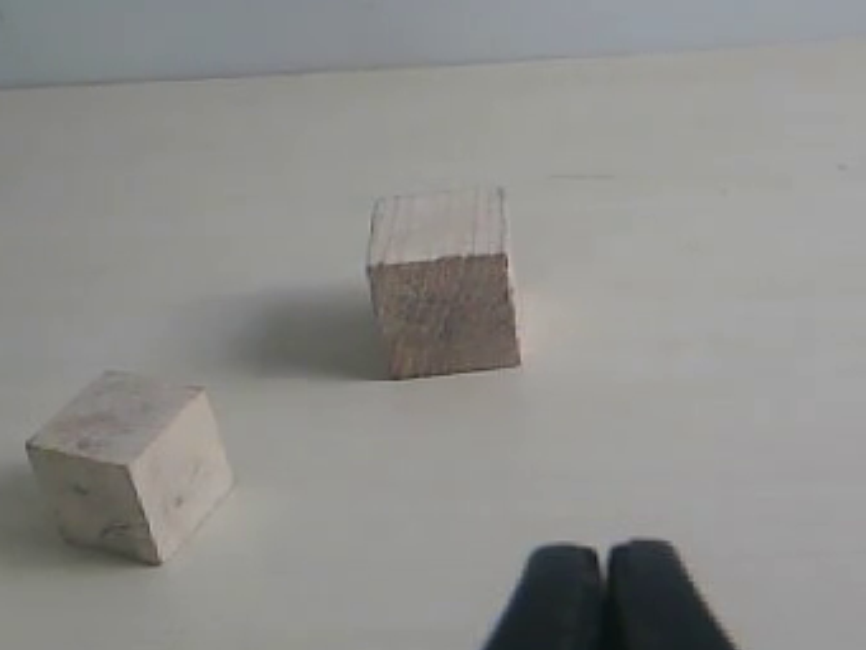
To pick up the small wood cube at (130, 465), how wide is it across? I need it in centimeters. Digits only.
6.0
